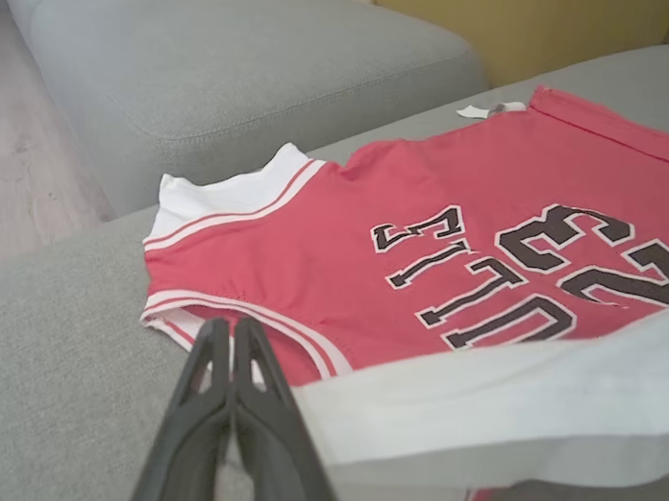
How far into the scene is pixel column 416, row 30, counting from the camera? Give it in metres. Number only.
0.790

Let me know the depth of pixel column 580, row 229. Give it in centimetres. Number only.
32.3

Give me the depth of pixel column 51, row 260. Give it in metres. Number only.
0.324

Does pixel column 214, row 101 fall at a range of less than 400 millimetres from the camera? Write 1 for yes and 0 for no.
0

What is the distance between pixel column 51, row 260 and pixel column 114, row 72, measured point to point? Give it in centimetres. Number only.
47.9

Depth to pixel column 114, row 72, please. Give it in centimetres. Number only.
69.1

